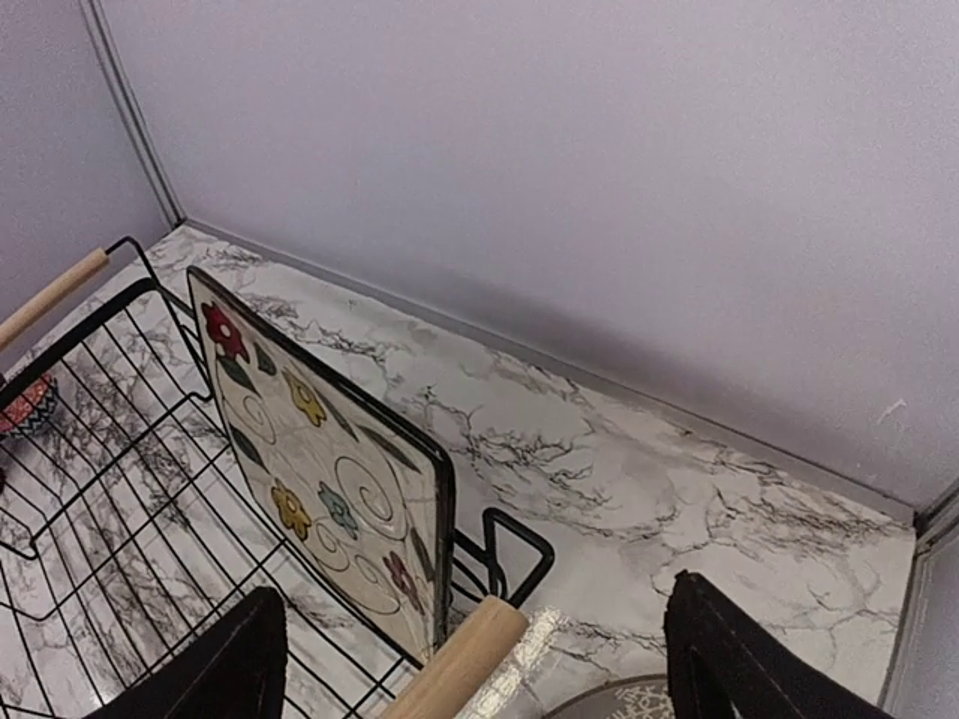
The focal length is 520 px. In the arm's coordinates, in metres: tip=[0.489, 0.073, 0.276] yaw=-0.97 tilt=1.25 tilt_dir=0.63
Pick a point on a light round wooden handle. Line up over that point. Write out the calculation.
Light round wooden handle: pixel (471, 655)
Where the gripper would land: (491, 673)
Error right in the image ~ -0.006 m
Error up in the image ~ 0.005 m
Image right, in the arm's axes = (cos(yaw), sin(yaw)) = (cos(-0.97), sin(-0.97)) = (0.565, -0.825)
Image up, in the arm's axes = (-sin(yaw), cos(yaw)) = (0.825, 0.565)
Move = error right * image right + error up * image up = -0.006 * (0.565, -0.825) + 0.005 * (0.825, 0.565) = (0.001, 0.008) m
Target = tip + move = (0.489, 0.073) + (0.001, 0.008) = (0.490, 0.081) m
Distance to move = sqrt(0.001**2 + 0.008**2) = 0.008 m
Lined up before the move (within 0.02 m)? 0.008 < 0.02, so yes
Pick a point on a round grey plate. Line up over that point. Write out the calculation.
Round grey plate: pixel (640, 697)
Where the gripper would land: (491, 673)
Error right in the image ~ 0.084 m
Error up in the image ~ 0.006 m, after correcting for the viewing angle (in raw pixels, the point is below the landing spot)
Image right, in the arm's axes = (cos(yaw), sin(yaw)) = (cos(-0.97), sin(-0.97)) = (0.565, -0.825)
Image up, in the arm's axes = (-sin(yaw), cos(yaw)) = (0.825, 0.565)
Move = error right * image right + error up * image up = 0.084 * (0.565, -0.825) + 0.006 * (0.825, 0.565) = (0.052, -0.066) m
Target = tip + move = (0.489, 0.073) + (0.052, -0.066) = (0.541, 0.007) m
Distance to move = sqrt(0.052**2 + (-0.066)**2) = 0.084 m
Lined up before the move (within 0.02 m)? 0.084 >= 0.02, so no
